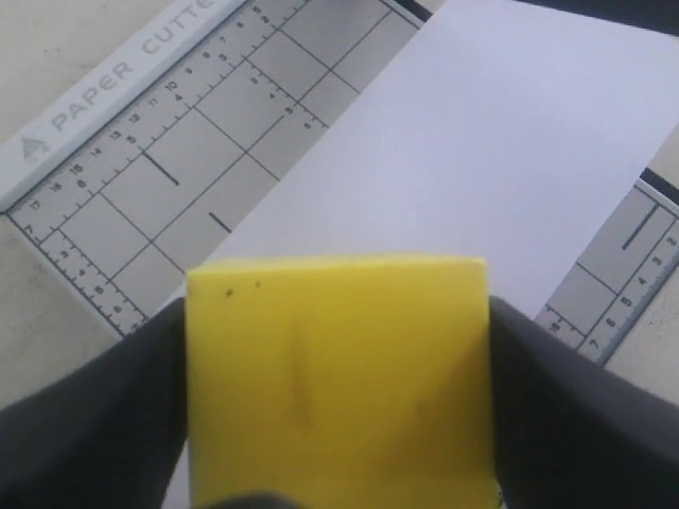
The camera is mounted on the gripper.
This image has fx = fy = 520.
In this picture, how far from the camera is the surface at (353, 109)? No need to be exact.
The surface at (353, 109) sits about 22 centimetres away.

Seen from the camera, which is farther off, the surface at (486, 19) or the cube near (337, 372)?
The surface at (486, 19).

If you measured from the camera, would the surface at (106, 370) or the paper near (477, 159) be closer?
the surface at (106, 370)

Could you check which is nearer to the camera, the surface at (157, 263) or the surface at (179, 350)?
The surface at (179, 350) is nearer.

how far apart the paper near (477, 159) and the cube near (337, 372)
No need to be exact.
Roughly 13 centimetres in a straight line.

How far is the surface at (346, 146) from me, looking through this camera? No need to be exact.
Close to 21 centimetres.

